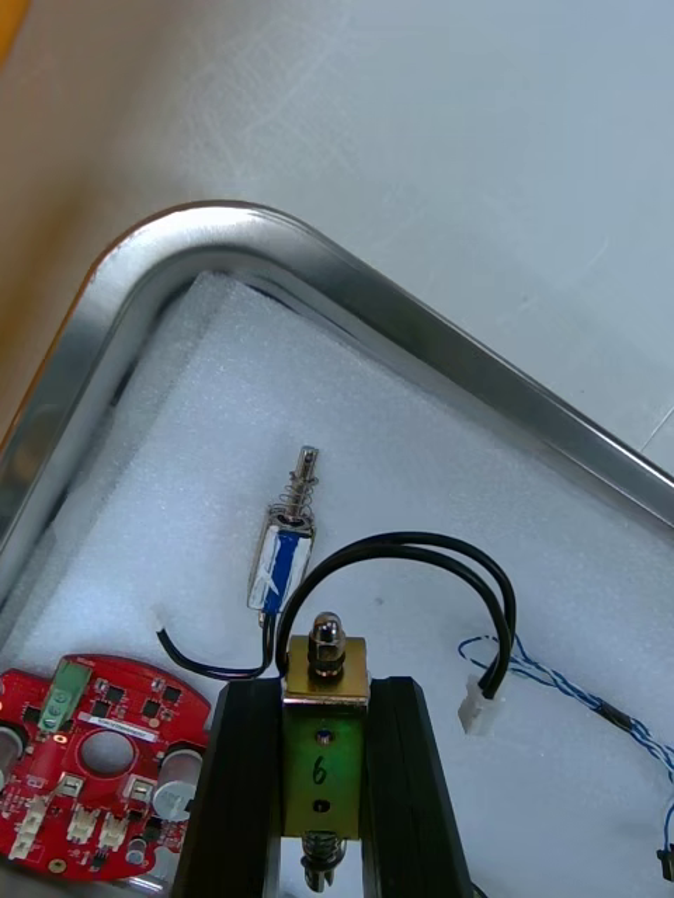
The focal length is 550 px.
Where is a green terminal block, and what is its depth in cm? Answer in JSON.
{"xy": [69, 684], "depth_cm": 18.1}
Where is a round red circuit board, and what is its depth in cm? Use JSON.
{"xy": [153, 712], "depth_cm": 19.1}
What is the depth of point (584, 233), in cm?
16.6
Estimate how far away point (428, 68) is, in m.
0.149
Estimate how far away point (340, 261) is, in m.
0.132
